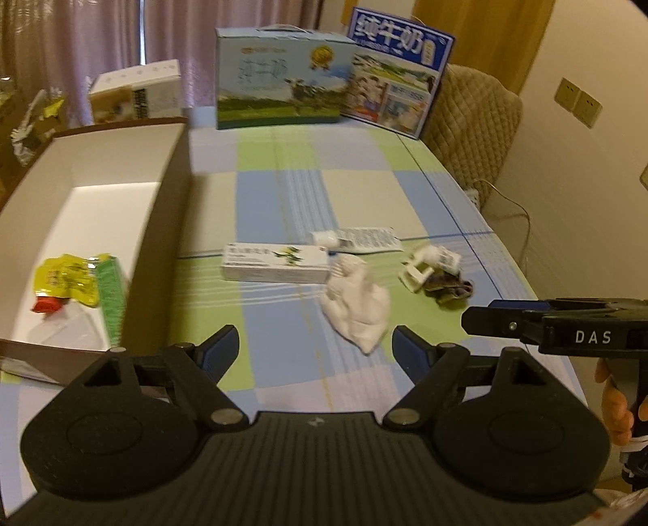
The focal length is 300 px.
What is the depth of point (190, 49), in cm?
106.6
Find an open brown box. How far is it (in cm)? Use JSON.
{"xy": [162, 195], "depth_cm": 26.9}
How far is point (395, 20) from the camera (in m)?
0.458
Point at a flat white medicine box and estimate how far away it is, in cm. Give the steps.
Pixel: (276, 263)
Edges: (222, 261), (329, 265)
Apparent size = sqrt((329 - 222)^2 + (265 - 261)^2) = 107 px
Real size ≈ 12.3 cm
Depth = focal length * real size / apparent size = 300 * 12.3 / 107 = 34.5 cm
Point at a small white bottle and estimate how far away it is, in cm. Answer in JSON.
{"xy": [441, 257], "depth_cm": 34.7}
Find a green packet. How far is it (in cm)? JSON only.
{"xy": [111, 295], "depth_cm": 23.6}
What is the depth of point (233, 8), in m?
0.978
